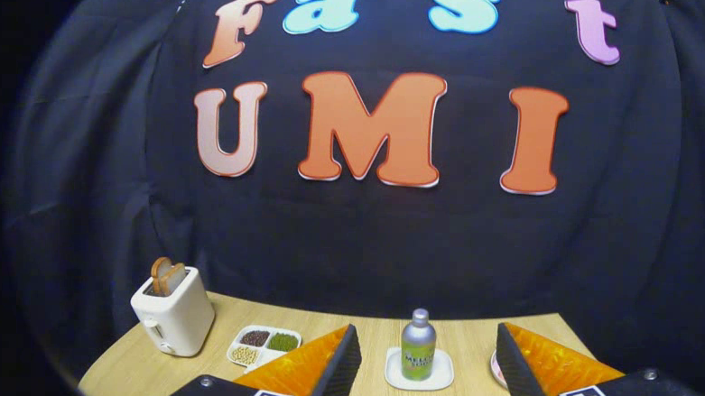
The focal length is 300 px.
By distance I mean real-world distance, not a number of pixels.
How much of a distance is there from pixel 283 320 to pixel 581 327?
907 mm

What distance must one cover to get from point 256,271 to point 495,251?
737 millimetres

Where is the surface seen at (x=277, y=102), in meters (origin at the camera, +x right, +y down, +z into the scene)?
(-0.215, -0.292, 0.752)

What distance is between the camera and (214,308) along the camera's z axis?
72.4 cm

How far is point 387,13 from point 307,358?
0.805 metres

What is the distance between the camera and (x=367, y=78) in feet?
2.214

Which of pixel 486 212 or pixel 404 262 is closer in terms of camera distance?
pixel 486 212

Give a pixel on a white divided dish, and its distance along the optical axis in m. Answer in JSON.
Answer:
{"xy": [258, 342], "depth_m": 0.574}

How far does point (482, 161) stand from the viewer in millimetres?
649

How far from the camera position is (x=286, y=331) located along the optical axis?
0.621m

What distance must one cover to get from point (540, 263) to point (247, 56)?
1.083 metres

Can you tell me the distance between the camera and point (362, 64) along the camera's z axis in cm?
66.9

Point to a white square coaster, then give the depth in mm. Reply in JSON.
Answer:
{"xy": [442, 373], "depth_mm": 457}

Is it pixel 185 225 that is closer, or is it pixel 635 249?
pixel 635 249

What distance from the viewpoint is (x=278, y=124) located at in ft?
2.511

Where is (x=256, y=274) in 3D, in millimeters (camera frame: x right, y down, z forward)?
(-330, 281, 924)

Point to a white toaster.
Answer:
(172, 310)

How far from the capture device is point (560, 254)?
2.135 ft

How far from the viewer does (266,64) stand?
28.97 inches
